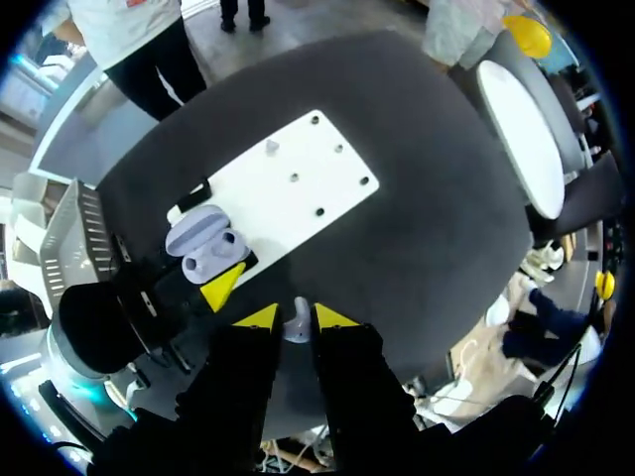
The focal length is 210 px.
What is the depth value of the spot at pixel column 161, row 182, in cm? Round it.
29 cm
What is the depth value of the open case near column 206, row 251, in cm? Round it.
13 cm
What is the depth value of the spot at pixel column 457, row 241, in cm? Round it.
29 cm
